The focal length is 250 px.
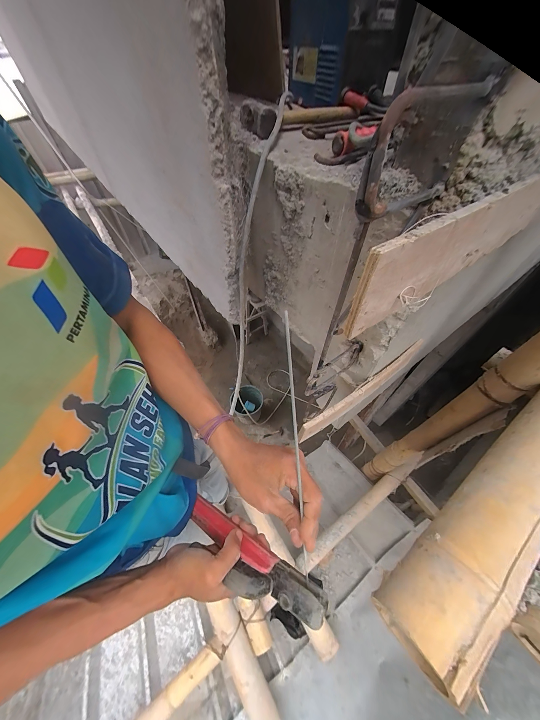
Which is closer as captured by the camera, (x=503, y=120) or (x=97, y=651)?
(x=503, y=120)

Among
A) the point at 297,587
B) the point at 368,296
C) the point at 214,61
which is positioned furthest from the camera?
the point at 214,61

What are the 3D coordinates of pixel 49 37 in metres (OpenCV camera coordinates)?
(-0.775, -1.132, 0.864)

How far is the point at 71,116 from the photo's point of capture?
1.081 metres

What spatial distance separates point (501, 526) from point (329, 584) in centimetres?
110.1

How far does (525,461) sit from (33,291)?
2.112 ft

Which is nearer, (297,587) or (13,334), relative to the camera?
(13,334)

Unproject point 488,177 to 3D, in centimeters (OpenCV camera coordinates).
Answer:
(24.8, -20.7, 28.0)

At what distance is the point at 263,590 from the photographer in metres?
0.267

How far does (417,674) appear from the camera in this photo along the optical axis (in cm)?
76.1

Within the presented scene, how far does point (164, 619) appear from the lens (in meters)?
1.151

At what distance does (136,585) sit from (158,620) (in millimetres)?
1362

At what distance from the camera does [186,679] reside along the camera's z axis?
89.0cm

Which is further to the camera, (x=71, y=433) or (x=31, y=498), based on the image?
(x=71, y=433)

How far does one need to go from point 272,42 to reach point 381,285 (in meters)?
0.841

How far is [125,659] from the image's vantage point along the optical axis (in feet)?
3.542

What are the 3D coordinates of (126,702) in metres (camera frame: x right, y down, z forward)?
(-0.583, 1.394, 1.004)

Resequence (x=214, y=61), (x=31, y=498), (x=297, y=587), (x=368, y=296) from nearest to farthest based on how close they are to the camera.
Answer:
(x=31, y=498) < (x=368, y=296) < (x=297, y=587) < (x=214, y=61)

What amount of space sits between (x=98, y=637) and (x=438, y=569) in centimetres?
38.9

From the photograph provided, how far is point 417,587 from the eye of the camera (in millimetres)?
308

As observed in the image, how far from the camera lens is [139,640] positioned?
1105 millimetres

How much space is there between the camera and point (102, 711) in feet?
3.288

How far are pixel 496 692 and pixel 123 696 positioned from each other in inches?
53.38
